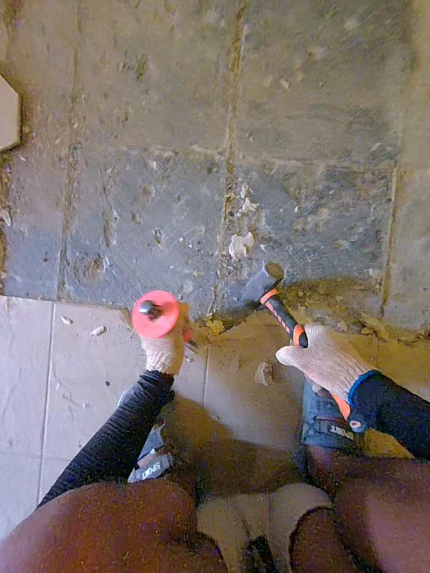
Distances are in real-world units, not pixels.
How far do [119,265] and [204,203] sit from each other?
220mm

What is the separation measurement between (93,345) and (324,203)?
0.56 metres

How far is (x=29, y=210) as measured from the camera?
0.55 m

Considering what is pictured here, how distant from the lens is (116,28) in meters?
0.52

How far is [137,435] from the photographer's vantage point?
40.2 centimetres

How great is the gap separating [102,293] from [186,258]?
0.20m

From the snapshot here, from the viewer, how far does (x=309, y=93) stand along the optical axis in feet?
1.64

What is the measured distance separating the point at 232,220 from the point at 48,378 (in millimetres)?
513

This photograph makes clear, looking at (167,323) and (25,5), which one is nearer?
(167,323)

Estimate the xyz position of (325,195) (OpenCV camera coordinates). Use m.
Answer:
(0.219, -0.180, 0.507)

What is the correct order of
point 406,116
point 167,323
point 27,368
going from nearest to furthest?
point 167,323, point 406,116, point 27,368

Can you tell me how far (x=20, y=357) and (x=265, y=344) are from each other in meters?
0.53

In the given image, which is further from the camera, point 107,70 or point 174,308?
point 107,70

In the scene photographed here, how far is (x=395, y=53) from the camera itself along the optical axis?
0.48 metres

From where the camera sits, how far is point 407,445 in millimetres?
311

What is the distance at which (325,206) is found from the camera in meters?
0.51

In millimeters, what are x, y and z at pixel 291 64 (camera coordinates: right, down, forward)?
(148, -434, 499)

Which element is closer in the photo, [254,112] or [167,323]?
[167,323]

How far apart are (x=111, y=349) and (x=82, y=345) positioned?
0.06 metres

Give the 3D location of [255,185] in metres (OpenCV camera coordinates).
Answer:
(0.081, -0.202, 0.514)

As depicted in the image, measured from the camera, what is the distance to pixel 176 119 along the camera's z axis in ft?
1.70

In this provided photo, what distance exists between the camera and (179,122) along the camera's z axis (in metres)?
0.52

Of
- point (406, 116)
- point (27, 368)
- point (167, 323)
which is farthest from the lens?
point (27, 368)
